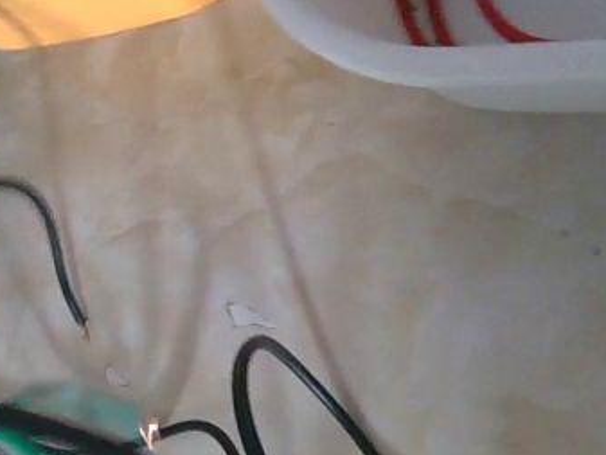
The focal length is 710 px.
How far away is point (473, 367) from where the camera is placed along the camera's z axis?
0.173 meters

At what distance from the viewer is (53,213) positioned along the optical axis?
0.241m

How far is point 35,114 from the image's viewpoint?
0.251 meters

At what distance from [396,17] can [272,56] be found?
0.041 metres

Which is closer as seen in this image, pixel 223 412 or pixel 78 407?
pixel 223 412

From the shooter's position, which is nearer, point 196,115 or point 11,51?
point 196,115

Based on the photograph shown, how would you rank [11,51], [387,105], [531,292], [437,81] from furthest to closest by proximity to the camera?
[11,51]
[387,105]
[531,292]
[437,81]

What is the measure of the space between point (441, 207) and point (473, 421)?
53mm

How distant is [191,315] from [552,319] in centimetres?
10.2

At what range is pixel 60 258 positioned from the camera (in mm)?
237

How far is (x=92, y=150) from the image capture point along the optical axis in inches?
9.31

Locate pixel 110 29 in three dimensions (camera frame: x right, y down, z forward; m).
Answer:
(-0.061, -0.062, 0.225)

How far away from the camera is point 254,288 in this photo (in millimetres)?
202

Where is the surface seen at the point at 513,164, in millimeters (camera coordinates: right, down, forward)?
(50, -15, 175)

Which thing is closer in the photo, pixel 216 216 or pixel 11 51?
pixel 216 216

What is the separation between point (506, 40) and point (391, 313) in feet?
0.236

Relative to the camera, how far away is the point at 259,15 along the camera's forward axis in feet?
0.698

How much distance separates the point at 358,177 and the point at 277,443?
0.076m

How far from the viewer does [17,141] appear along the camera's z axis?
0.830ft

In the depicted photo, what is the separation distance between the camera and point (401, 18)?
185mm

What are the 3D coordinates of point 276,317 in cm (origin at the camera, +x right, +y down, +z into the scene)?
(-0.8, 2.5, 19.8)

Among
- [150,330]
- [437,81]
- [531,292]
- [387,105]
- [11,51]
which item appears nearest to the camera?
[437,81]

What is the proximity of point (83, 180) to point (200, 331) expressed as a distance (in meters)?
0.069
